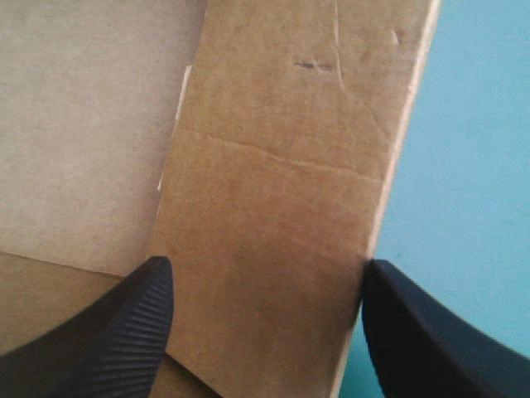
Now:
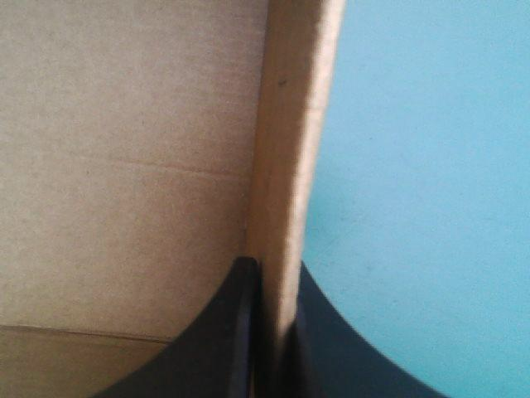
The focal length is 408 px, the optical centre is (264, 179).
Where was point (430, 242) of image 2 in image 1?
[454, 237]
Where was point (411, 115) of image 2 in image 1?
[444, 127]
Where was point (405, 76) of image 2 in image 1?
[442, 94]
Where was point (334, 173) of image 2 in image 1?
hidden
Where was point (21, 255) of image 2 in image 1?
[114, 214]
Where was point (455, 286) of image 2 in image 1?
[474, 278]
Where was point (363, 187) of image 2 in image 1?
[399, 184]
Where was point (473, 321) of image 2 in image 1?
[487, 311]
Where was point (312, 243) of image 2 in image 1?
hidden
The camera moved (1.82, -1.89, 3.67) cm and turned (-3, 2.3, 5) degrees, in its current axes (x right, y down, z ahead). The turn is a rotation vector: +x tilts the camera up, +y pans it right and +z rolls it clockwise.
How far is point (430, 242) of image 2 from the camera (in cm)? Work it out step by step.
In image 1: (454, 237)
Lens distortion: small
Without the rotation = (454, 237) rotated by (3, -2.3, -5) degrees = (437, 199)
Parallax in y = 199 - 242 = -43 px
Pixels from centre = 199 - 179 = 20 px
Depth = (focal length * move down - pixels from centre * move ahead) / parallax = (408 * (-1.89) - 20 * 3.67) / (-43) = (-771.12 - 73.4) / (-43) = -844.52 / (-43) = 19.6 cm
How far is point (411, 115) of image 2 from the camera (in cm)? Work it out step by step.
In image 1: (444, 127)
Lens distortion: small
Without the rotation = (444, 127) rotated by (3, -2.3, -5) degrees = (420, 91)
Parallax in y = 91 - 115 = -24 px
Pixels from centre = 91 - 179 = -88 px
Depth = (focal length * move down - pixels from centre * move ahead) / parallax = (408 * (-1.89) - (-88) * 3.67) / (-24) = (-771.12 - (-322.96)) / (-24) = -448.16 / (-24) = 18.7 cm
